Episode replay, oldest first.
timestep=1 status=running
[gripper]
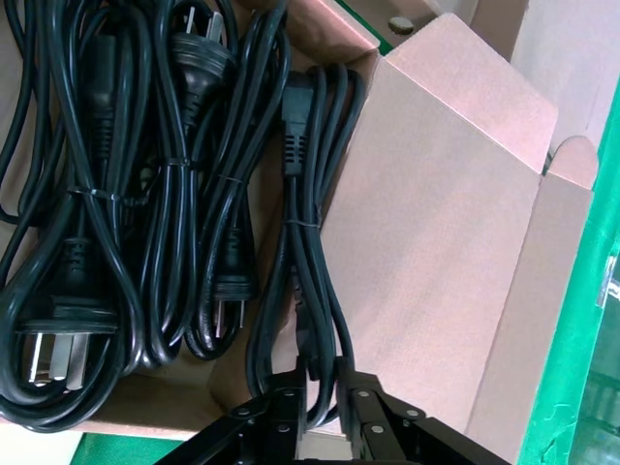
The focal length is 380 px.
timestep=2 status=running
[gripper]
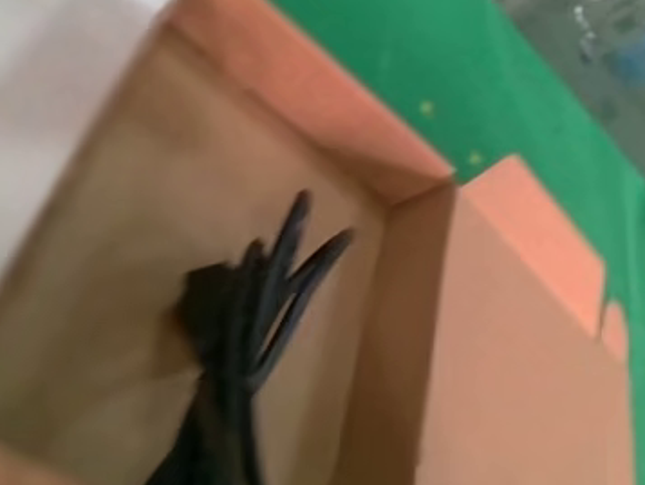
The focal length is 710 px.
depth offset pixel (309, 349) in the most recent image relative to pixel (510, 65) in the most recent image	-27.8 cm
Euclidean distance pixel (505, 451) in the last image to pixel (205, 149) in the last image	21.4 cm
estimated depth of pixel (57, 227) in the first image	15.3 cm
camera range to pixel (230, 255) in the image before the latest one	20.5 cm
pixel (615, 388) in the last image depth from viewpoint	48.8 cm
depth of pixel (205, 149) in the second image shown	34.9 cm
